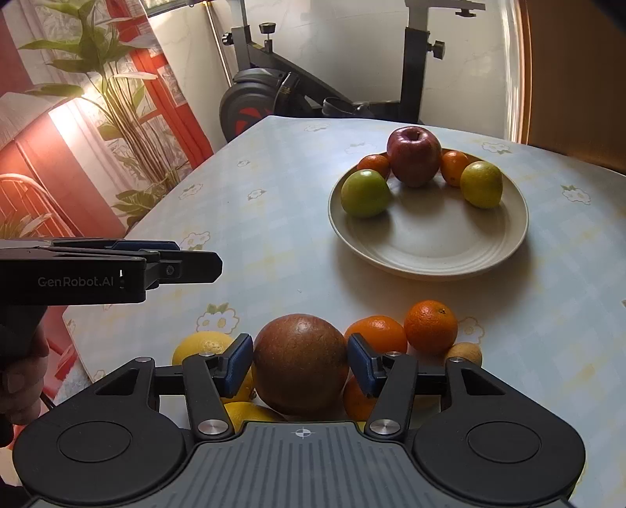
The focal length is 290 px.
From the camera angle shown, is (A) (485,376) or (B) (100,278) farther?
(B) (100,278)

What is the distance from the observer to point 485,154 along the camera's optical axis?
12.22 inches

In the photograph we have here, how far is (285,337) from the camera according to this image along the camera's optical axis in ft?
0.434

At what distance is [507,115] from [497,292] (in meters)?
0.824

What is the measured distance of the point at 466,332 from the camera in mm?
186

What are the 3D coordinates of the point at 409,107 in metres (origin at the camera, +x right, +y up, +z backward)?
(0.305, 0.465, -0.683)

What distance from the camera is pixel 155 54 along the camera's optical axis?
59.0cm

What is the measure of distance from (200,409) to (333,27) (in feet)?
3.961

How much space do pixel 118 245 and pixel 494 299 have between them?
0.937 feet

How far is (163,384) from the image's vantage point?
0.273ft

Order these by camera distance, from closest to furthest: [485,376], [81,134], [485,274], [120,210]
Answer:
[485,376]
[485,274]
[81,134]
[120,210]

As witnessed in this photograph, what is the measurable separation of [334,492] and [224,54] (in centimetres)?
148.1

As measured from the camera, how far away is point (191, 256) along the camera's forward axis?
0.520 feet

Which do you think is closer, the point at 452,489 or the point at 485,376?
the point at 452,489

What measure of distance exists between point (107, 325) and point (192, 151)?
68.7cm

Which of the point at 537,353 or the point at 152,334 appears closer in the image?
the point at 537,353

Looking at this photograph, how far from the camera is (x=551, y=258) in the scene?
19.2 centimetres

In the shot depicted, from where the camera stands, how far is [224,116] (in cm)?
104.8

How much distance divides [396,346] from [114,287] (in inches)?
6.17

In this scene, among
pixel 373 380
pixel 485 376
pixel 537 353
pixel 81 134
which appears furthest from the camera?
pixel 81 134

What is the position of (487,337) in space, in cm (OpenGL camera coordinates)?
(13.5, -4.6, -17.7)

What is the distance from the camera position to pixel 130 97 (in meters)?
0.585

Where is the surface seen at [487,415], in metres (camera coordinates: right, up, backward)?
(0.044, -0.033, -0.052)
